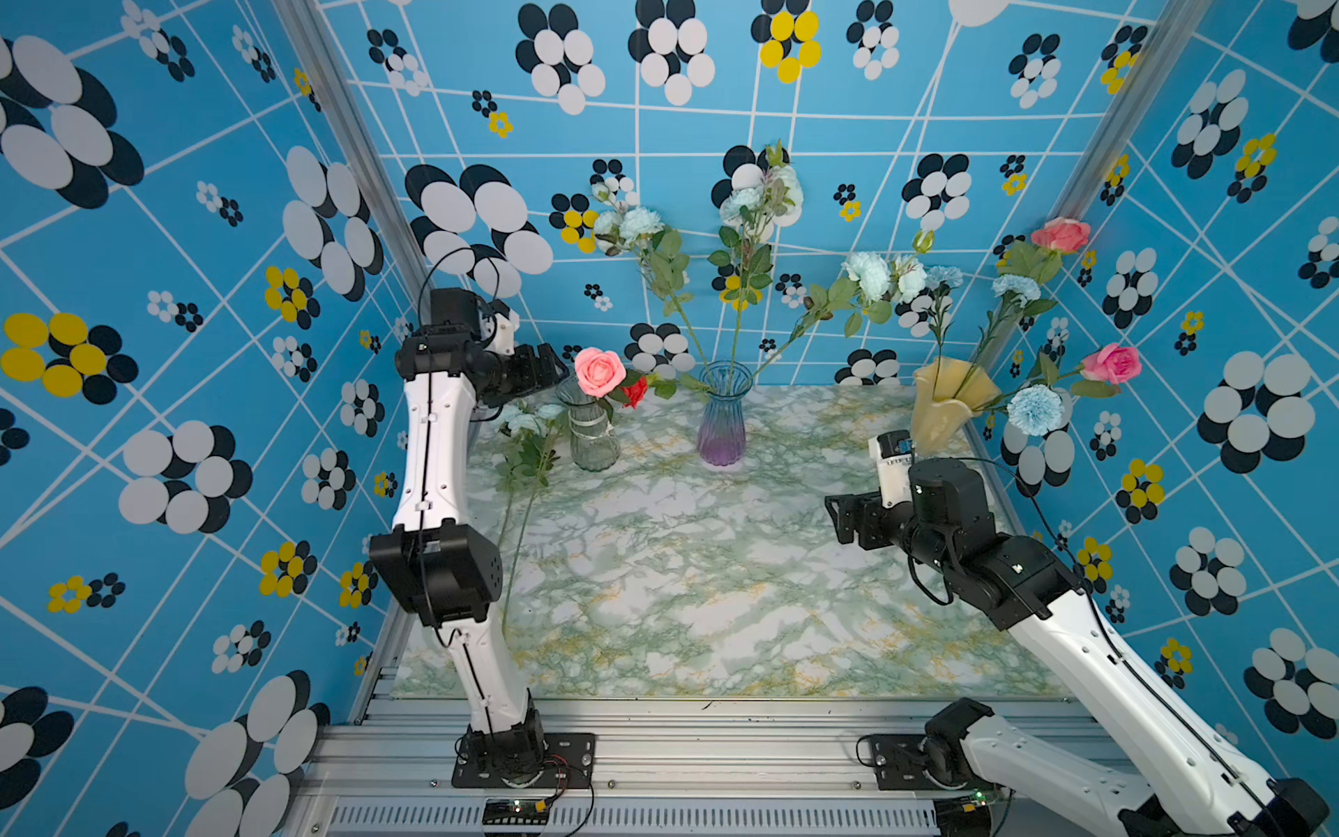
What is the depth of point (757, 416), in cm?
118.9
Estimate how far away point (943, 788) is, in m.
0.722
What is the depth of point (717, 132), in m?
0.832
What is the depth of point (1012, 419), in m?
0.760
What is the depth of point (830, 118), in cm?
81.6
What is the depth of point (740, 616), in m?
0.895
